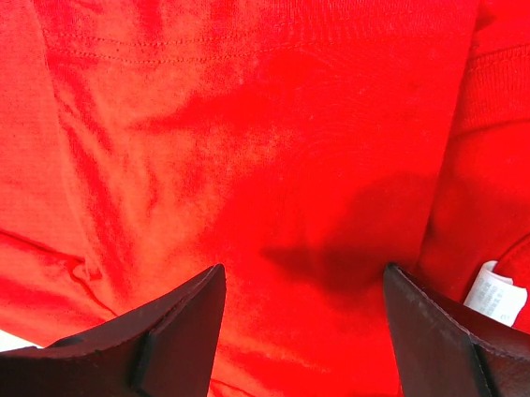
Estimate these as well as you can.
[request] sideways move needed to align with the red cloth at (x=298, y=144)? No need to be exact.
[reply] 2 millimeters to the left, approximately.
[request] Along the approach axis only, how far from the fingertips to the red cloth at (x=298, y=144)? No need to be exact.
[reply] That'd be 30 millimeters.
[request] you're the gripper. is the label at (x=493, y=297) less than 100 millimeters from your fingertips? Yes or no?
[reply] Yes.
